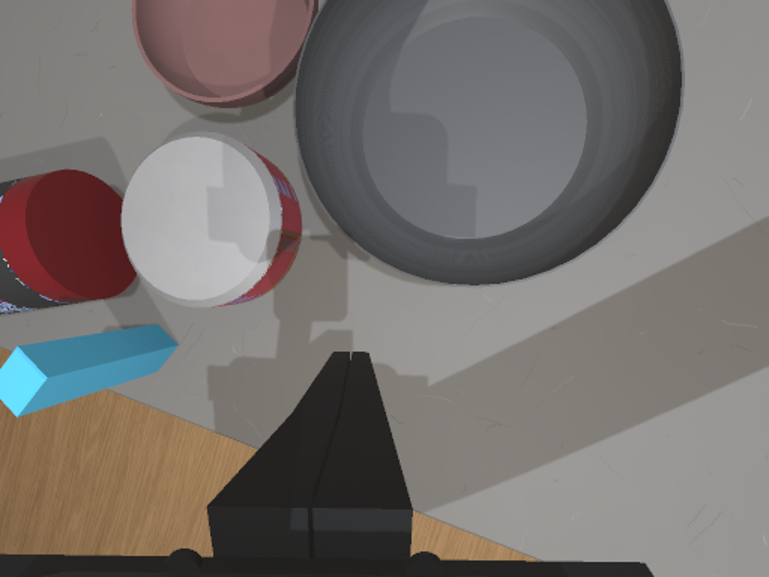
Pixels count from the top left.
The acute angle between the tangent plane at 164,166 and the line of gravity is 90°.
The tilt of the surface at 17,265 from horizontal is 27°.
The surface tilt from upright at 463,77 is 90°.
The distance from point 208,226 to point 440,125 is 12.2 centimetres.
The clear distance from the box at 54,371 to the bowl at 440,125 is 12.1 centimetres.
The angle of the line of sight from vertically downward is 9°.
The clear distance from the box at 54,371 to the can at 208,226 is 2.9 centimetres.
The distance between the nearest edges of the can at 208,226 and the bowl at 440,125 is 1.9 centimetres.
